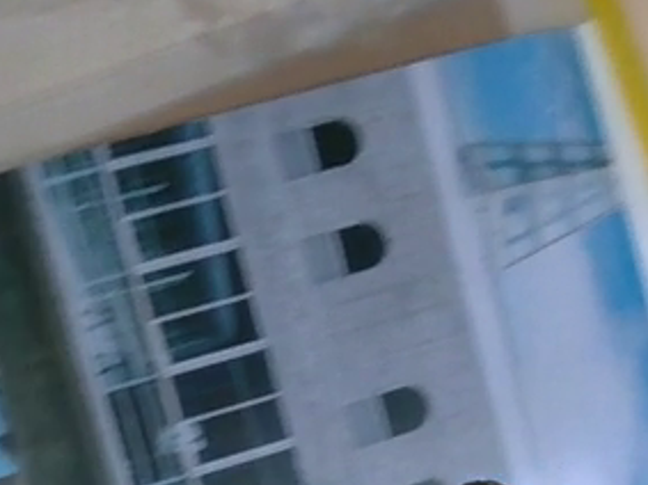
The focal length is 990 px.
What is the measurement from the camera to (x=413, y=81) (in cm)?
35.8

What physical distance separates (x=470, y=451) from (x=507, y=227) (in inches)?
3.22

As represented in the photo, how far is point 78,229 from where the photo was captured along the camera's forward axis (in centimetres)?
32.3

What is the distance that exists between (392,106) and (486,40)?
46mm

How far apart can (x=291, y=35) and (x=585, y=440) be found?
0.597 ft

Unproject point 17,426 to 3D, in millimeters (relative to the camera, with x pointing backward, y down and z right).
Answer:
(-314, 61, -102)

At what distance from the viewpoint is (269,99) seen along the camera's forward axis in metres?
0.35

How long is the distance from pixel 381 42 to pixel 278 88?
0.136 ft

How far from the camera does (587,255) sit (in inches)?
14.76

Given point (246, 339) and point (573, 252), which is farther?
point (573, 252)

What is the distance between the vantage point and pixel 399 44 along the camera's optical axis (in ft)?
1.19

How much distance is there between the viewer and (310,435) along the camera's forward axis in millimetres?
342

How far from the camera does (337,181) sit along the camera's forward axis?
349mm

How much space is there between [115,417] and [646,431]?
0.20 metres

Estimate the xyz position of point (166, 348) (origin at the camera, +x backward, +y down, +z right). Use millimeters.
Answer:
(-329, 36, -54)

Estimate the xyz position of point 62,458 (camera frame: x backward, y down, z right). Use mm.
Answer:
(-318, 72, -88)

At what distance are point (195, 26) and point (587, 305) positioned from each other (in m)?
0.17

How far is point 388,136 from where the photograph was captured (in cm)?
35.5

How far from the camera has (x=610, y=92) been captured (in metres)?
0.38

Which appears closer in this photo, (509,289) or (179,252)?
(179,252)
